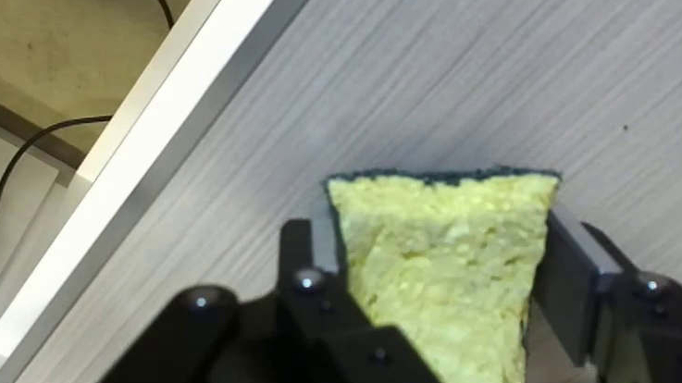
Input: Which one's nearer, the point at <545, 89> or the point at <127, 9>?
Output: the point at <545, 89>
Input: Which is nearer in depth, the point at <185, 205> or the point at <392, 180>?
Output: the point at <392, 180>
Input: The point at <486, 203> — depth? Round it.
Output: 15cm
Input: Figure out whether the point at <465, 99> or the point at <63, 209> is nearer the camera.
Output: the point at <465, 99>
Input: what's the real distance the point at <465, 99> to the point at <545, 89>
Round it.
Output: 2cm
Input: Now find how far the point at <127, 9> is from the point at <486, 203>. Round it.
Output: 117cm
